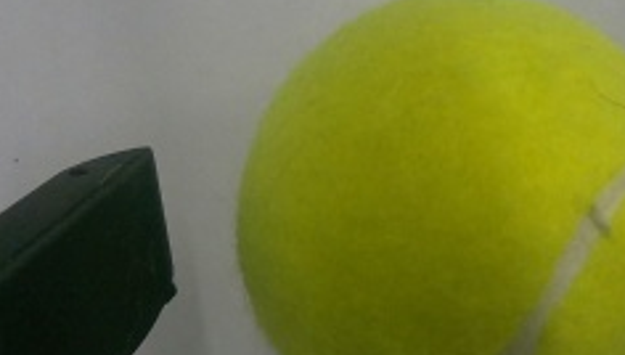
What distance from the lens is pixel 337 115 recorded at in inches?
2.60

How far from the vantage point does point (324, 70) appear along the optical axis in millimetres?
72

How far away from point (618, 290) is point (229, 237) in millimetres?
88

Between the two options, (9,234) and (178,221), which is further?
(178,221)

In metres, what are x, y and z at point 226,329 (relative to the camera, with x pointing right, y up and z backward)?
(-0.017, -0.032, -0.126)

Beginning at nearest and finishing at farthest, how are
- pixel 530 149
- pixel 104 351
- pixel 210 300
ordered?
pixel 530 149, pixel 104 351, pixel 210 300

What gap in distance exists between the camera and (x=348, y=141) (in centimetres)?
6.4

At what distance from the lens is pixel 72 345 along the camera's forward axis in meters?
0.072

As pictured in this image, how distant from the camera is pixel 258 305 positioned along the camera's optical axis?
79 mm

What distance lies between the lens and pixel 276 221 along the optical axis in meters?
0.070

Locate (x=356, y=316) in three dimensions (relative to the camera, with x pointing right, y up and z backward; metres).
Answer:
(0.005, -0.015, -0.062)

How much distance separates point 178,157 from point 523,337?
9.4cm

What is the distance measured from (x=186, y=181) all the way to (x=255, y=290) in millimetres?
61

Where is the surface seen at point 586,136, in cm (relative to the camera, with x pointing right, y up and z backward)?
(2.9, 0.4, -5.7)

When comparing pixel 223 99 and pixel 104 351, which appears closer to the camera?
pixel 104 351

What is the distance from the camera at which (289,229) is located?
0.068 m

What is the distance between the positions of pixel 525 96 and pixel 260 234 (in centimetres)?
3.6

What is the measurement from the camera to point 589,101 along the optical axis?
59 millimetres

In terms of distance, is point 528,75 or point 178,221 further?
point 178,221

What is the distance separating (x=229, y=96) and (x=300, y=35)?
21 mm

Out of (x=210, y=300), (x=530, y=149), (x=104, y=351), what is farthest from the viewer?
(x=210, y=300)

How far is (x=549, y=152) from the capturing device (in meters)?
0.057
